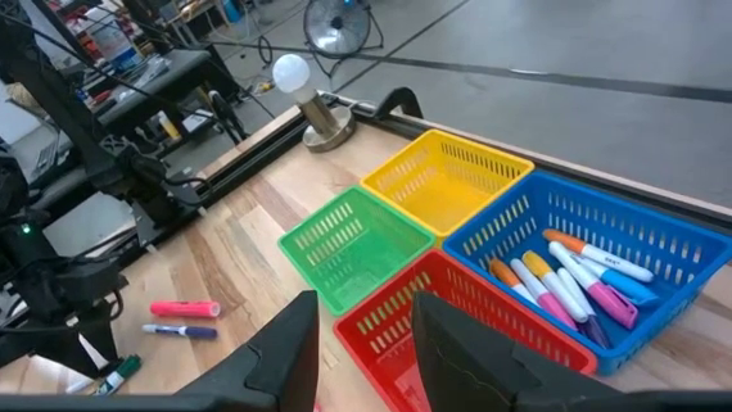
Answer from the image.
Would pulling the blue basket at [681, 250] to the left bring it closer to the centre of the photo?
Yes.
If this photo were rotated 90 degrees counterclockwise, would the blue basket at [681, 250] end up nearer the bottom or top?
Top.
